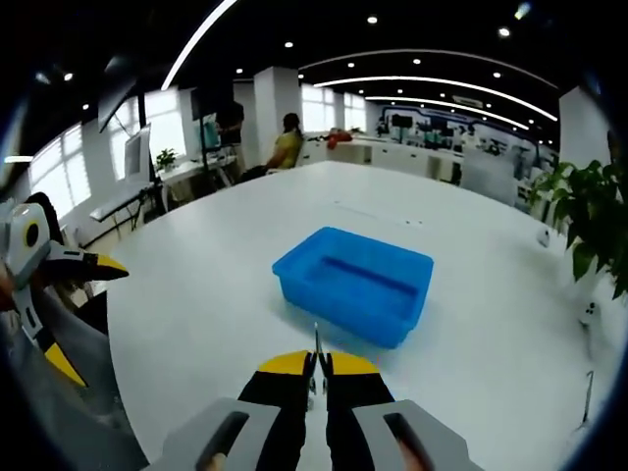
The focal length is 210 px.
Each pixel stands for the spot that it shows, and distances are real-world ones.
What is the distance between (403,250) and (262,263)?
0.217 m

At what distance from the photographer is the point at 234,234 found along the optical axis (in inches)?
16.64

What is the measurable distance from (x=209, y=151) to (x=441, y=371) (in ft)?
6.340

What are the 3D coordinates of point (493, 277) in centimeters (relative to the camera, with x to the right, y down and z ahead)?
(31.3, 4.8, 26.5)

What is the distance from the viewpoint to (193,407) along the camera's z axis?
0.131 metres

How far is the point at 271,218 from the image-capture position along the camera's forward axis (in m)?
0.477

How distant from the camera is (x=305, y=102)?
14.676 feet

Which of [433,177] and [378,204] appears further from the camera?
[433,177]

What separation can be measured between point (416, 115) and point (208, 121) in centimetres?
524.9

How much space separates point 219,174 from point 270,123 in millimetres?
2003

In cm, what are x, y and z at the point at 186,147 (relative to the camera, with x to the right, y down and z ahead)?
(-269.3, -212.7, 329.7)

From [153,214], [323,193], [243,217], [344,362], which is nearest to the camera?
[344,362]

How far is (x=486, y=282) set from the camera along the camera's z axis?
10.14 inches

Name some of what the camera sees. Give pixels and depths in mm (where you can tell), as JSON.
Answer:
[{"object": "tweezers", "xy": [316, 341]}, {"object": "container", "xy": [355, 285], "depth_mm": 277}]

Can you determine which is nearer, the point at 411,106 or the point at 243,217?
the point at 243,217

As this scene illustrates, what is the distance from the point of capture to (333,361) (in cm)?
8.8

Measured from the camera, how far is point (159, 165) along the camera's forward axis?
2.130 metres

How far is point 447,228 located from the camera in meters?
0.413
